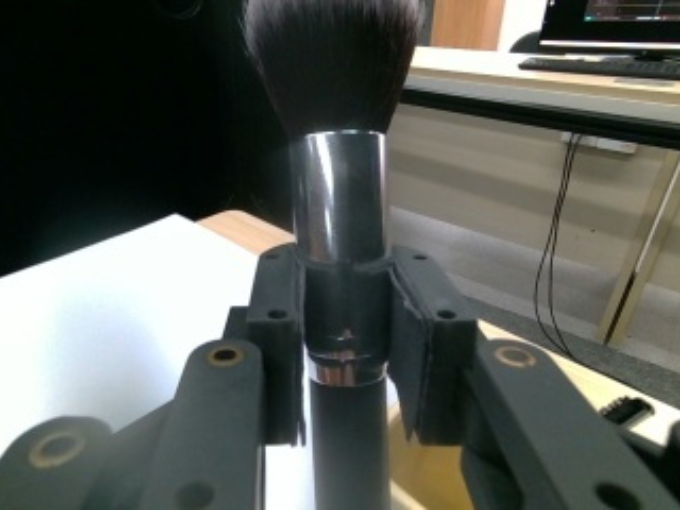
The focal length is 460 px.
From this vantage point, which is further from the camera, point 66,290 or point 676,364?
point 676,364

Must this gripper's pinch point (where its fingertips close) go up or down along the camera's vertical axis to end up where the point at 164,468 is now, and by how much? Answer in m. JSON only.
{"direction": "down", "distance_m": 0.017}

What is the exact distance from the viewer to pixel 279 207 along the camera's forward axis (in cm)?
155.6

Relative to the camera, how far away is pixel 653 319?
4.632ft

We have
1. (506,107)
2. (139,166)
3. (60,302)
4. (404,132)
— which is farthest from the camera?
(404,132)

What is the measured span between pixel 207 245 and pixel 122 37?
965 mm

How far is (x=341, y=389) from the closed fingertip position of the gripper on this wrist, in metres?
0.031

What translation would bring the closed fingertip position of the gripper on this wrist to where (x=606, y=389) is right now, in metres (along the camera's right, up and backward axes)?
(0.229, -0.110, -0.303)

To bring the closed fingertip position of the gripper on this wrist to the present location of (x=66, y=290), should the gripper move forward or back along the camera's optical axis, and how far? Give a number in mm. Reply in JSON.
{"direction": "forward", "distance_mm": 363}

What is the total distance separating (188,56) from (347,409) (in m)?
1.493

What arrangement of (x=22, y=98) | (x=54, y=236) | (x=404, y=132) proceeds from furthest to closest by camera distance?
(x=404, y=132)
(x=54, y=236)
(x=22, y=98)

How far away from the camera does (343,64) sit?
0.279ft

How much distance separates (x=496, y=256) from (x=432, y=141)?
17.01 inches

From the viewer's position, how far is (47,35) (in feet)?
3.539

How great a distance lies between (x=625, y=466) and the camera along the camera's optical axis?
0.167 ft

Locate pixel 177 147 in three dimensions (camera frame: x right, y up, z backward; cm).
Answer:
(-51.5, 34.0, -142.2)

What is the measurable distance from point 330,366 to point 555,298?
160.3 centimetres

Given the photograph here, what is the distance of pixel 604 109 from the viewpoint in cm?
93.9

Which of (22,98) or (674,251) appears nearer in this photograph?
(22,98)

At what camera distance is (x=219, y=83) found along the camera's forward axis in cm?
146.9

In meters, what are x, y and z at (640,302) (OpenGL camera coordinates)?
(0.866, -0.138, -1.407)

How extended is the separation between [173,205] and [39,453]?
1.531m

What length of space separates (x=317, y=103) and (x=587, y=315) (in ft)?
5.338

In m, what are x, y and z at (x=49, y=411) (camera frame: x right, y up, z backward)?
(-0.222, -0.120, -0.335)

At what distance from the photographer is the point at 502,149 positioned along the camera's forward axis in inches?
55.26

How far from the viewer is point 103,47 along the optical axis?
3.861 ft

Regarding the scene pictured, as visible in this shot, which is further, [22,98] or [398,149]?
[398,149]
